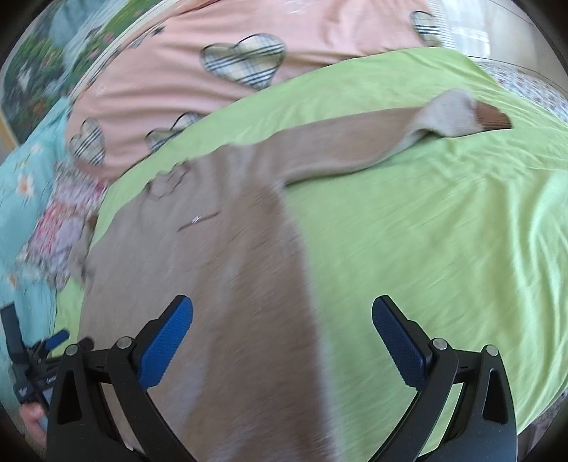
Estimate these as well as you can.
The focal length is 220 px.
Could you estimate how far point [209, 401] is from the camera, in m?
0.146 m.

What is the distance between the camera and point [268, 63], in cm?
43.4 cm.

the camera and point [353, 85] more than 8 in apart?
Yep.

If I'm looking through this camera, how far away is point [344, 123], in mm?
299 mm.

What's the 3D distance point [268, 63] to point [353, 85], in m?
0.235 m.

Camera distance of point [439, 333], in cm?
10.3 cm.

